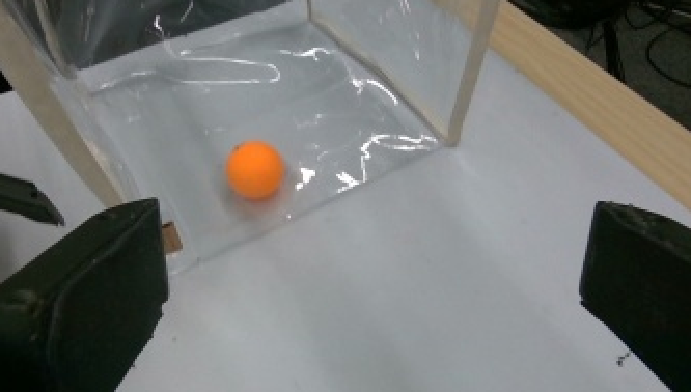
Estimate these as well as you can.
Which has more distance from the camera: the point at (380, 17) or the point at (135, 291)? Reply in plain English.
Answer:
The point at (380, 17) is further.
Depth of the point at (152, 15) from the viewer? No need to be exact. Reply in plain English.
Answer:
I'd say 38 centimetres.
The point at (92, 229) is it farther from camera than the point at (544, 376)? Return a boolean.
Answer:
False
Estimate the distance between the camera and the point at (239, 133). No need to be exact. Reply in plain English.
Answer:
Roughly 36 centimetres.
What's the camera's distance to the point at (216, 274)? No need to be exact. Reply in plain English.
Answer:
Approximately 29 centimetres.
